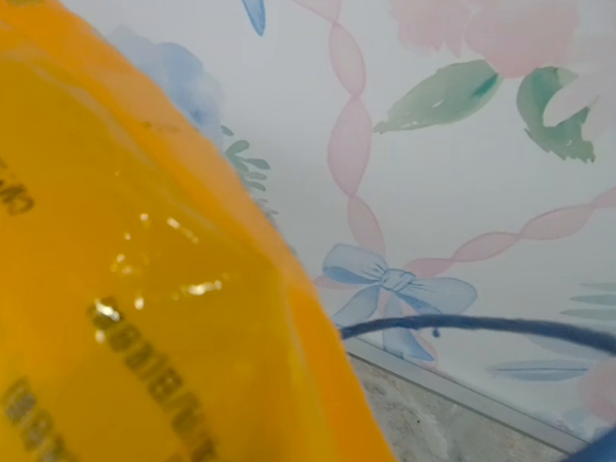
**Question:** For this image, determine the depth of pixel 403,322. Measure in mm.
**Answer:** around 653 millimeters

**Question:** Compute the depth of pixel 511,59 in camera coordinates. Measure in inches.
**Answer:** around 18.7 inches

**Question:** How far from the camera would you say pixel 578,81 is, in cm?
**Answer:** around 48.2 centimeters

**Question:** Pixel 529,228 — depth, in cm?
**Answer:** around 56.5 centimeters

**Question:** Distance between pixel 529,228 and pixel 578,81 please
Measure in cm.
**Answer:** around 12.9 centimeters

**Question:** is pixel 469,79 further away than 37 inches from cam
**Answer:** no

